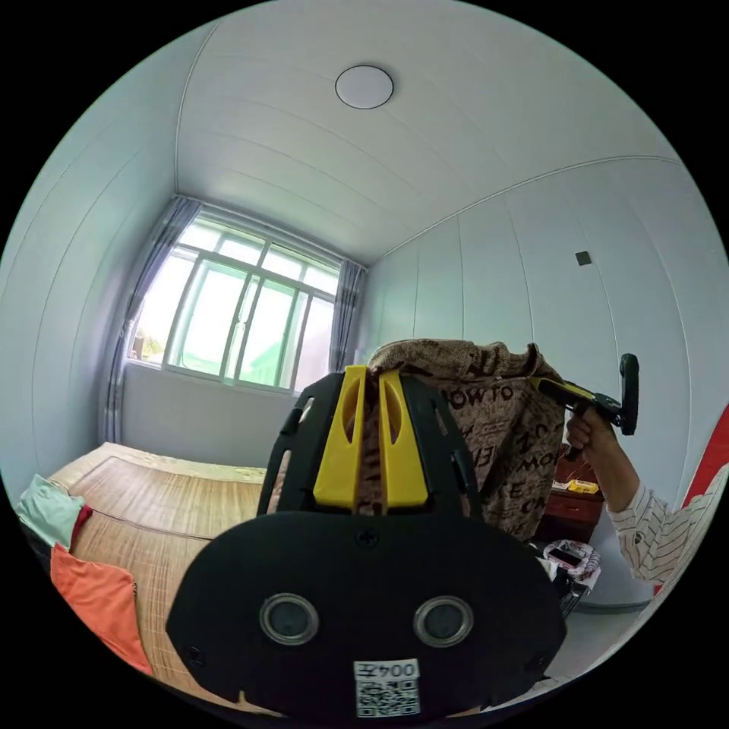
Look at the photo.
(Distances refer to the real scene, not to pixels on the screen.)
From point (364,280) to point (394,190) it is one hundred seventy-six centimetres.
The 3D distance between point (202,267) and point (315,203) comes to one hundred eighty-one centimetres.
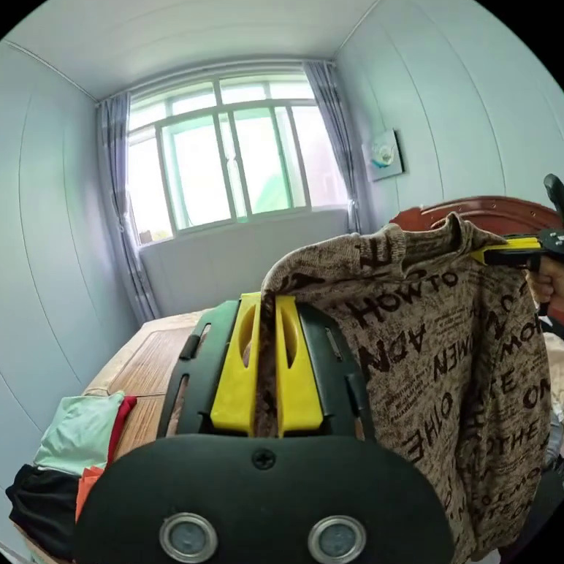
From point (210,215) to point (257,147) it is one hundred thirteen centimetres.
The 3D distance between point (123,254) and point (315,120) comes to three hundred twenty-five centimetres.
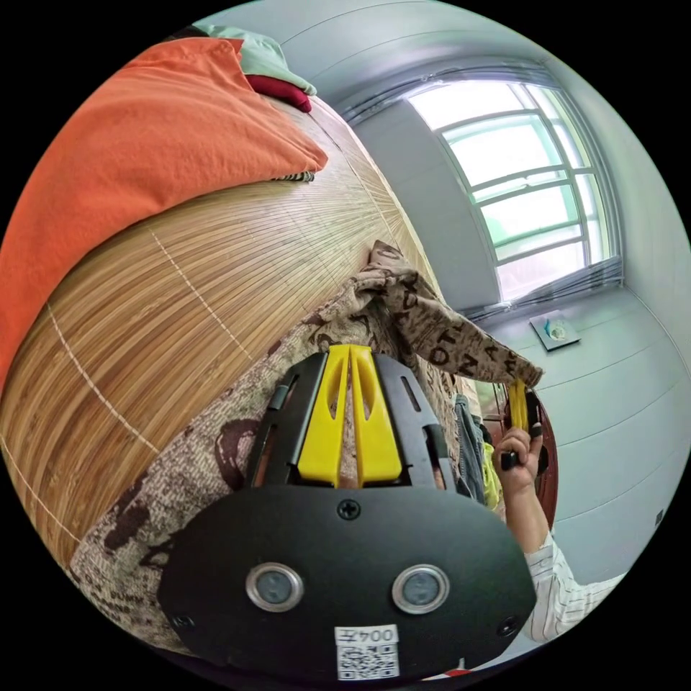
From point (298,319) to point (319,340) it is four centimetres.
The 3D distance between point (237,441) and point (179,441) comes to four centimetres.
